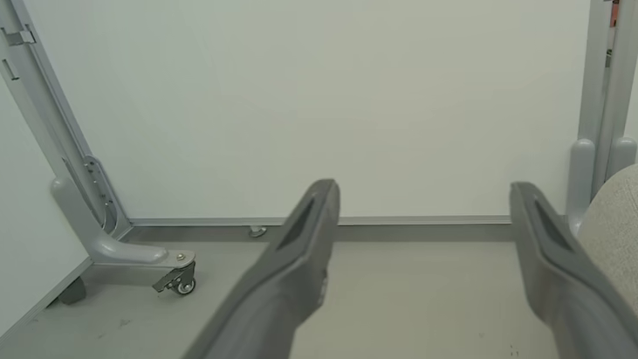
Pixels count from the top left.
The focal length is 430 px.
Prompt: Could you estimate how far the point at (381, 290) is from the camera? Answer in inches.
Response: Maybe 31.1 in.

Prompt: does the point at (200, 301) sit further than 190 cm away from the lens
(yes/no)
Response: No.

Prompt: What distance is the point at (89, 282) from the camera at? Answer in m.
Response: Maybe 1.024 m.

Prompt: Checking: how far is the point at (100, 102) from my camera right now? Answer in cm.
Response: About 90.4 cm from the camera.

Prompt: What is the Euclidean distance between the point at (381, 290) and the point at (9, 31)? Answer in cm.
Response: Approximately 79.2 cm.

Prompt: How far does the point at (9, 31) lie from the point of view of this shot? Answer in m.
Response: The depth is 0.823 m.

